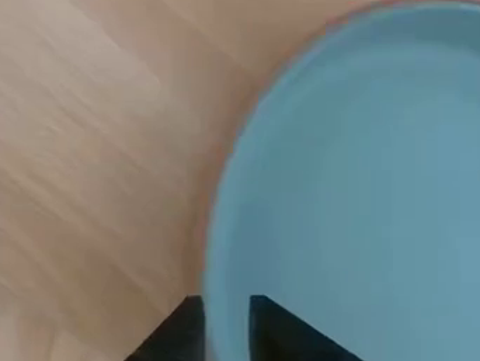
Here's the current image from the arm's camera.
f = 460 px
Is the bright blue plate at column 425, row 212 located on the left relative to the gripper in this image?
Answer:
no
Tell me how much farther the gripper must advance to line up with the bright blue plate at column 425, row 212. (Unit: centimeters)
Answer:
6.2
